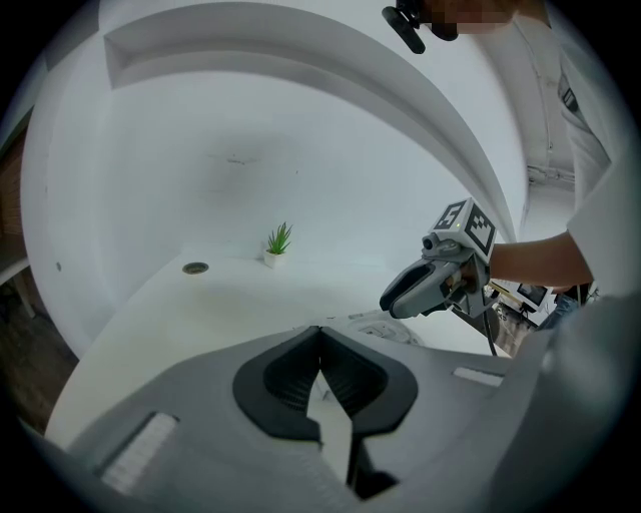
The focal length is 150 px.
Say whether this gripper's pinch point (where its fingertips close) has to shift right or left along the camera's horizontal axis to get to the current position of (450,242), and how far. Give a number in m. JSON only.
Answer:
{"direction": "right", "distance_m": 0.174}

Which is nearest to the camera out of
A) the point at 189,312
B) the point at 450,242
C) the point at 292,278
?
the point at 450,242

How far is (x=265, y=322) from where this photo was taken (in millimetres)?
241

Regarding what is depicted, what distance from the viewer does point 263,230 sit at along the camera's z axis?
446 millimetres

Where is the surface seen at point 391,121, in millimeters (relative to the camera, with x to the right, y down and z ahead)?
(273, -512, 439)

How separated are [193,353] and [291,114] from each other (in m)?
0.589

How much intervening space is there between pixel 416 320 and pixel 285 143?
0.593 m

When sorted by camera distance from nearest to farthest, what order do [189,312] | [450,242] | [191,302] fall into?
[450,242]
[189,312]
[191,302]

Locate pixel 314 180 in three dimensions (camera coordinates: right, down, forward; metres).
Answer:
(-0.016, -0.229, 0.442)

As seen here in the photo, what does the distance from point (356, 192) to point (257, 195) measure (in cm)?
32.3

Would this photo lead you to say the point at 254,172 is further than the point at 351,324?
Yes

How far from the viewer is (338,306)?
32.8cm

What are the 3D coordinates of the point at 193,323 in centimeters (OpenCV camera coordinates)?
(-20.4, 11.2, 18.9)

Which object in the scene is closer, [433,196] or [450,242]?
[450,242]

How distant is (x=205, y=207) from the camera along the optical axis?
0.366 m

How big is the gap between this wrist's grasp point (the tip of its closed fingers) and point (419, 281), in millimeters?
142

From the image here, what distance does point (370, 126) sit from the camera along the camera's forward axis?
0.427 meters

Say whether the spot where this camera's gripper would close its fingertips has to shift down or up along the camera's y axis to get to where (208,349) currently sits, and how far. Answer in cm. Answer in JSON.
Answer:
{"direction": "down", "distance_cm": 7.9}

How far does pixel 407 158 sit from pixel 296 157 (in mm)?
457

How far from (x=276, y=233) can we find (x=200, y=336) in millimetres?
345

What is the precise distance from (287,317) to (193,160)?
0.483 m

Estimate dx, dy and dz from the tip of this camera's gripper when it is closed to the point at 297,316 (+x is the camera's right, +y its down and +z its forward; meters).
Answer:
(-0.050, 0.064, 0.163)

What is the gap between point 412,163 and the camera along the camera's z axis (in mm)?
529

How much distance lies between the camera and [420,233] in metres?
0.679

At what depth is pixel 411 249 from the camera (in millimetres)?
692

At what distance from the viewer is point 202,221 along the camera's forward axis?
1.232 feet

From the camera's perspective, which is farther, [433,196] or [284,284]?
[433,196]
